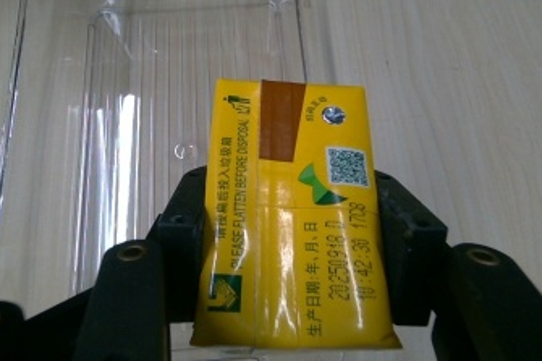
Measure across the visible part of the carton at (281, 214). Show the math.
Physical size ≈ 3.9 cm
Opposite edges: (206, 212), (377, 218)
Size in pixels = √((377 − 206)² + (218 − 212)²) = 171 px
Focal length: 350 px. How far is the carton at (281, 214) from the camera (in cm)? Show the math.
Distance = focal length × physical size ÷ size in pixels = 350 × 3.9 ÷ 171 = 8.0 cm
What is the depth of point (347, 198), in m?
0.081
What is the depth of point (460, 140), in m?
0.255
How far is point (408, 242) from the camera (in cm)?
7.0
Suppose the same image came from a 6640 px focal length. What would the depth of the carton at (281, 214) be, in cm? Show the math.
Distance = focal length × physical size ÷ size in pixels = 6640 × 3.9 ÷ 171 = 151.4 cm
